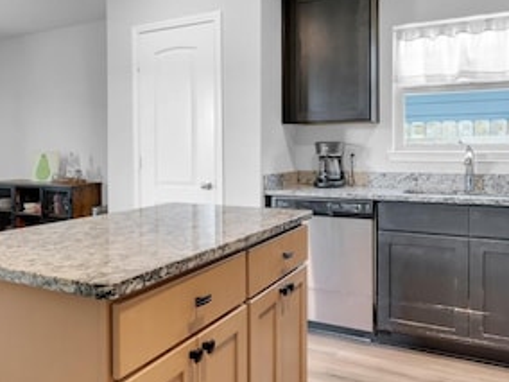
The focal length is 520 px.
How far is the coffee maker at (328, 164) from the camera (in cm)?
377.5
